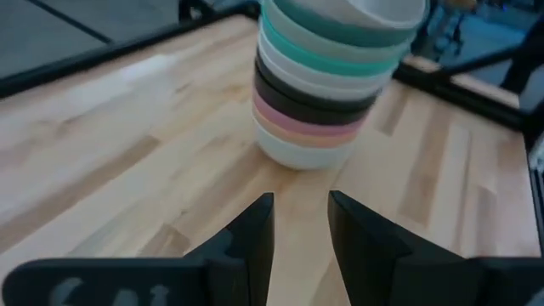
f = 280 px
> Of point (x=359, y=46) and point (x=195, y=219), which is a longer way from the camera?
Point (x=195, y=219)
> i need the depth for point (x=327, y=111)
Approximately 27.6 cm
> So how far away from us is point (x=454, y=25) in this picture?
Approximately 317.4 cm
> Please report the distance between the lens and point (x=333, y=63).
Approximately 23.5 cm
